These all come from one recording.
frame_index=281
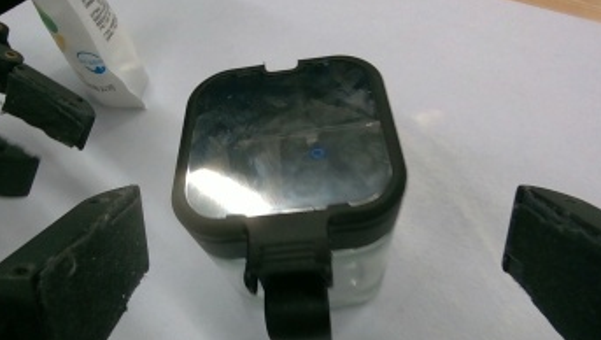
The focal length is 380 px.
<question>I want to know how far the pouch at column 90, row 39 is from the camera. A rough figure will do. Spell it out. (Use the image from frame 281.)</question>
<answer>Twenty-three centimetres</answer>
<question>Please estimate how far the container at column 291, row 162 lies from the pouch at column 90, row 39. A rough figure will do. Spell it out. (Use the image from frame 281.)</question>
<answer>Eighteen centimetres</answer>
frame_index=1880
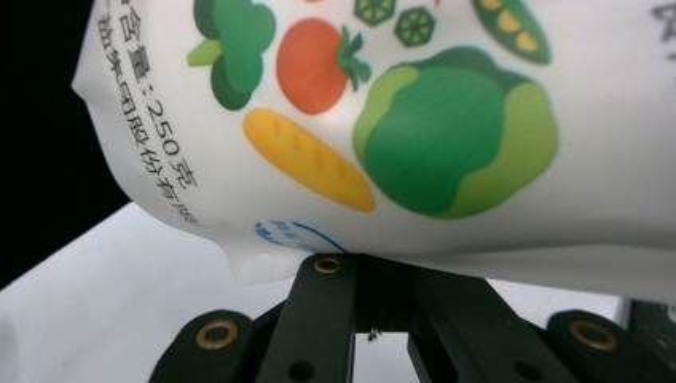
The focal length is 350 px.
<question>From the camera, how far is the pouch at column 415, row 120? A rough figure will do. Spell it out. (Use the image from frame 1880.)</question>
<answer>Five centimetres</answer>
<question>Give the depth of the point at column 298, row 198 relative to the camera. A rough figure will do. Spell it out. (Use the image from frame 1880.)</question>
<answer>Six centimetres</answer>
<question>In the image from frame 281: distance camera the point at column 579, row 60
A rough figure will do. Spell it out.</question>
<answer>Twenty-five centimetres</answer>
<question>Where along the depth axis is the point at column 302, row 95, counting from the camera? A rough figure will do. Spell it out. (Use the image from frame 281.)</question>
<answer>Fourteen centimetres</answer>
